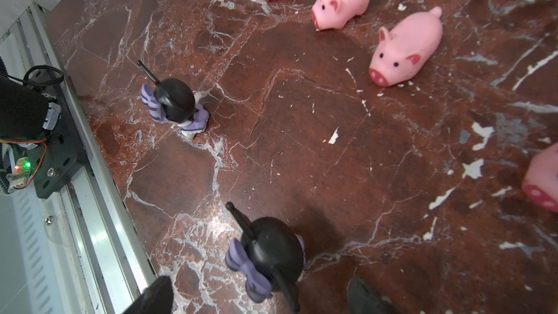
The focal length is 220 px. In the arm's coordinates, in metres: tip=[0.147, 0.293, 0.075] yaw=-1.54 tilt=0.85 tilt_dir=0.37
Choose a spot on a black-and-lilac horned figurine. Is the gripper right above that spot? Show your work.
Black-and-lilac horned figurine: pixel (267, 257)
Where the gripper would land: (261, 282)
Error right in the image ≈ 0.002 m
Error up in the image ≈ 0.010 m
Image right, in the arm's axes = (cos(yaw), sin(yaw)) = (cos(-1.54), sin(-1.54)) = (0.031, -1.000)
Image up, in the arm's axes = (-sin(yaw), cos(yaw)) = (1.000, 0.031)
Move = error right × image right + error up × image up = 0.002 × (0.031, -1.000) + 0.010 × (1.000, 0.031) = (0.010, -0.002) m
New position = tip + move = (0.147, 0.293) + (0.010, -0.002) = (0.157, 0.291) m
Length of the move = √(0.010² + (-0.002)²) = 0.010 m
Lined up (within 0.02 m)? 0.010 < 0.02, so yes
